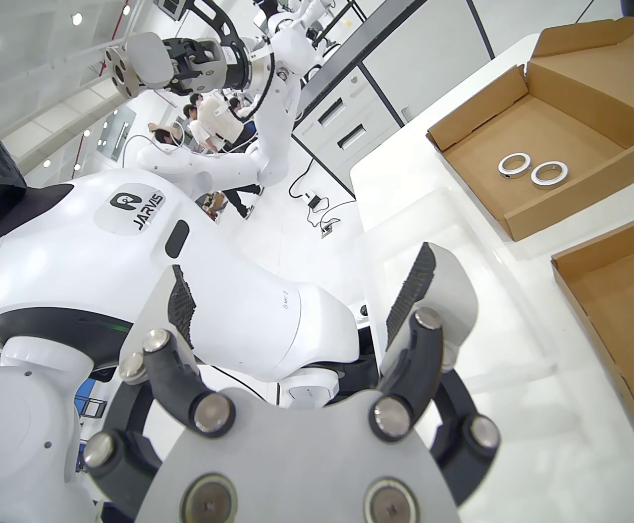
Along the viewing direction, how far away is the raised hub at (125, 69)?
25.0 cm

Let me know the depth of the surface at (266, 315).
42.8 cm

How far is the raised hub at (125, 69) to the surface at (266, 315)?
38.6 cm

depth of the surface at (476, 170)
47.1 cm

